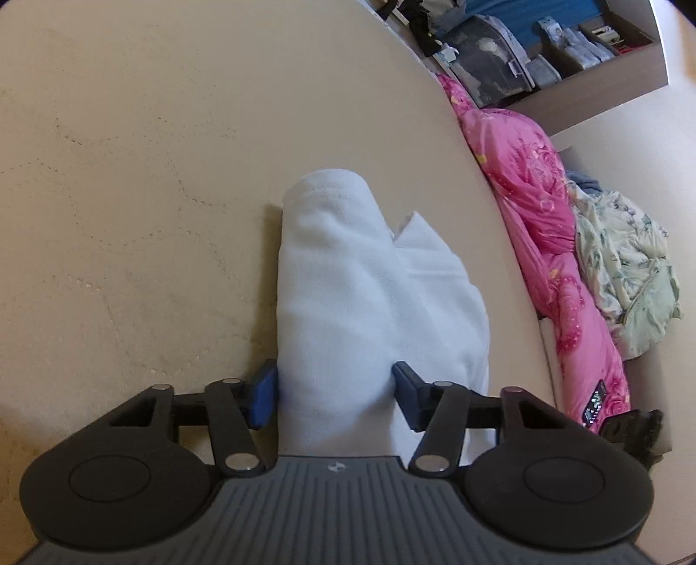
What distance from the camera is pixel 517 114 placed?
1.22m

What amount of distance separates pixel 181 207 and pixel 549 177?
4.357 ft

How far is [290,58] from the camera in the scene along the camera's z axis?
293 millimetres

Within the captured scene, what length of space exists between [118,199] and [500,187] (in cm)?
117.9

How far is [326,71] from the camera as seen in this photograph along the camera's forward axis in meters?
0.35

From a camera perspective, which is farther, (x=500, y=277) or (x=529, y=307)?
(x=529, y=307)

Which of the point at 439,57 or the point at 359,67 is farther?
the point at 439,57

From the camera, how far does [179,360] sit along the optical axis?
125mm

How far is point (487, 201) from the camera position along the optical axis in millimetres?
889

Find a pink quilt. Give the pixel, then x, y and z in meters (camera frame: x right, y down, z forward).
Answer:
(543, 226), at (0.725, -0.234, 0.999)

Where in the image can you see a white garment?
[348,304]

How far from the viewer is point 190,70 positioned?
0.579 ft

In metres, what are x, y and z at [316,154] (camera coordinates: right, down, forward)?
(-0.024, -0.117, 0.262)

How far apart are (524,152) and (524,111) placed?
1195mm

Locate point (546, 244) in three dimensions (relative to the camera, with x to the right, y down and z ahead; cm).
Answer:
(74.9, -17.2, 101.9)

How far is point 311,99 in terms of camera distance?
29.4 centimetres

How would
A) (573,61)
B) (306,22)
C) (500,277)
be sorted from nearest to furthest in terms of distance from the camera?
(306,22), (500,277), (573,61)

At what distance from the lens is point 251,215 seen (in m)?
0.18

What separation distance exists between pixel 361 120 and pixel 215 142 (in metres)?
0.25

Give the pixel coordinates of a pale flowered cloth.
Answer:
(626,269)
